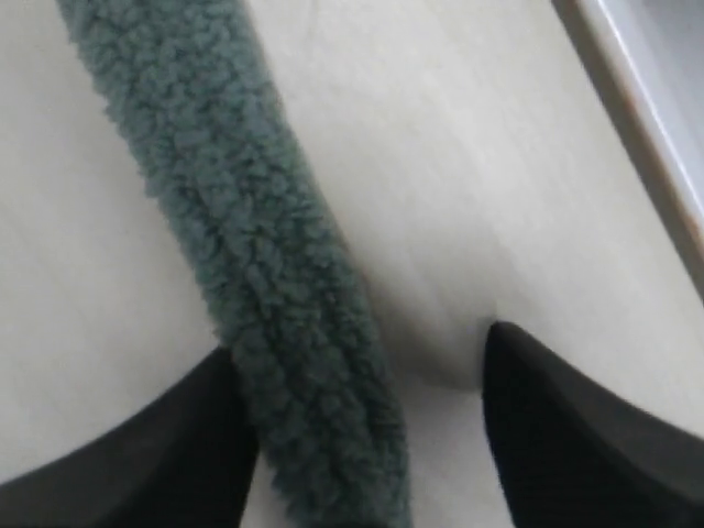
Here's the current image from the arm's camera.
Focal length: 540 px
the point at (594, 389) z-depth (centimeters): 8.6
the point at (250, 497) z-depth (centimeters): 9.5
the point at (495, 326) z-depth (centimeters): 11.6
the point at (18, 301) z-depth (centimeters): 11.5
